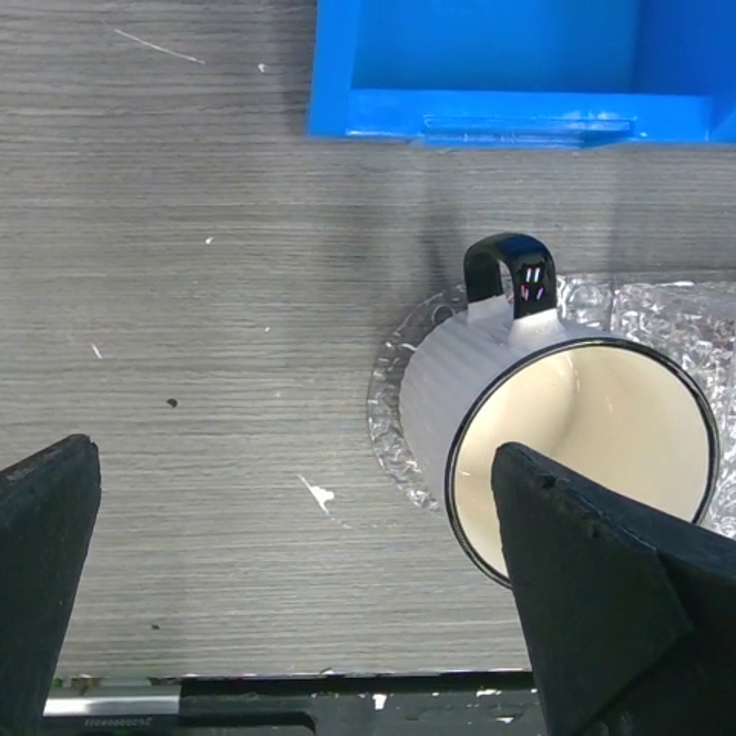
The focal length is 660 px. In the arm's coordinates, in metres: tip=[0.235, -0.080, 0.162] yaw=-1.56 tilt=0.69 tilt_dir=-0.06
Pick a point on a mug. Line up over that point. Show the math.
Mug: at (575, 445)
Spot straight below the gripper: (278, 349)
Error right in the picture ~ 0.130 m
Error up in the picture ~ -0.040 m
Picture right, in the arm's axes = (cos(yaw), sin(yaw)) = (cos(-1.56), sin(-1.56)) = (0.011, -1.000)
Picture up, in the arm's axes = (-sin(yaw), cos(yaw)) = (1.000, 0.011)
Move = error right * picture right + error up * picture up = 0.130 * (0.011, -1.000) + (-0.040) * (1.000, 0.011) = (-0.039, -0.130) m
New position = tip + move = (0.235, -0.080) + (-0.039, -0.130) = (0.196, -0.210) m
Length of the move = sqrt((-0.039)**2 + (-0.130)**2) = 0.136 m
Lined up before moving (within 0.02 m)? 0.136 >= 0.02, so no
